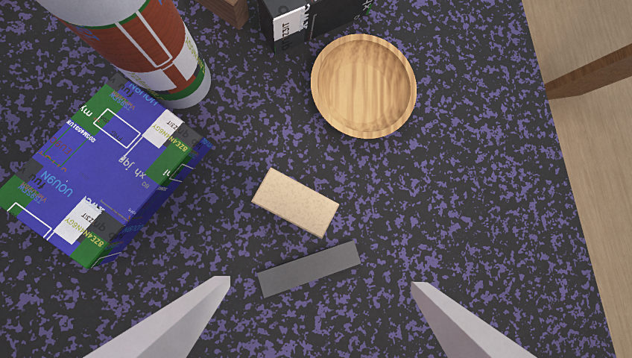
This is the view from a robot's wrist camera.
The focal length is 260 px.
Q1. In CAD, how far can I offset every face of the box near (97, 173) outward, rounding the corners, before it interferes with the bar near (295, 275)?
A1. around 0.08m

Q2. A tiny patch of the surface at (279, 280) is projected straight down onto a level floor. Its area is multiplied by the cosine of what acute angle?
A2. around 0°

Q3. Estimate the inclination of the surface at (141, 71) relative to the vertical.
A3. around 0°

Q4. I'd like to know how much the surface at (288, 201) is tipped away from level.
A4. around 0°

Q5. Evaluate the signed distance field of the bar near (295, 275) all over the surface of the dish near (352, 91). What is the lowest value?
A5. around 0.08m

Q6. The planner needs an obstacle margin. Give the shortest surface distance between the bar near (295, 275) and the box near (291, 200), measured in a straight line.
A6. around 0.02m

